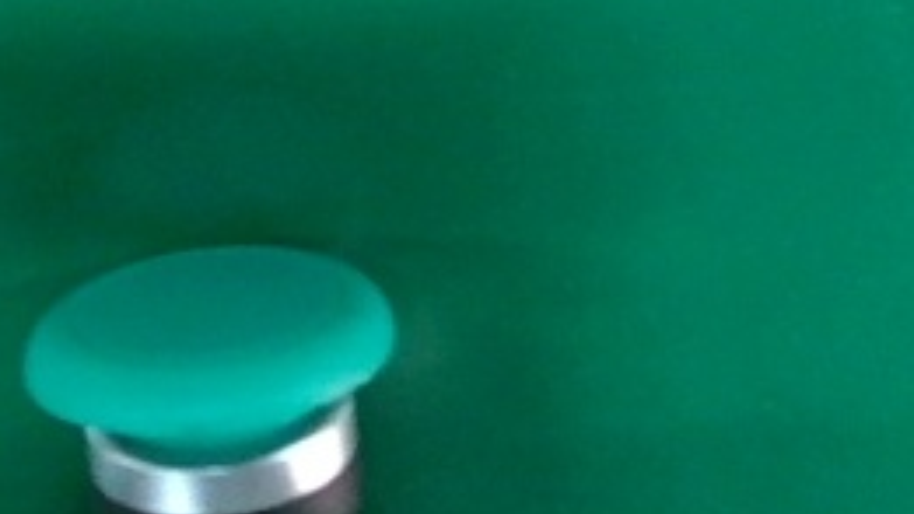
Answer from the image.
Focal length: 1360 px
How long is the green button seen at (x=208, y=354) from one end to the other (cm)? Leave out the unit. 3.8
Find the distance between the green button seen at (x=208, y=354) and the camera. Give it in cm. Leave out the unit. 14.1
